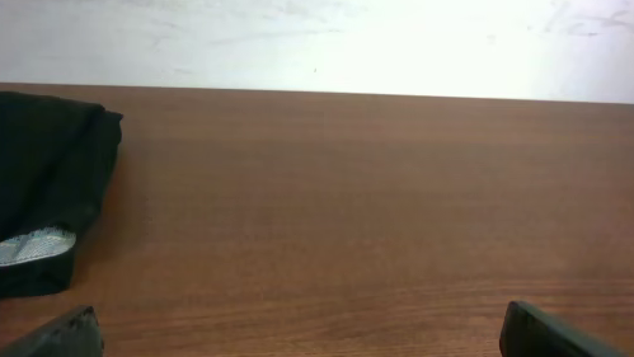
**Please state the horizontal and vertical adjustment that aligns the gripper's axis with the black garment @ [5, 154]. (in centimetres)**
left by 23.2 centimeters and down by 5.0 centimeters

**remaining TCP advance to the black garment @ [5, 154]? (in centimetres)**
22.3 centimeters

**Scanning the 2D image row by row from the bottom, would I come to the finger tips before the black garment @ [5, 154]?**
yes

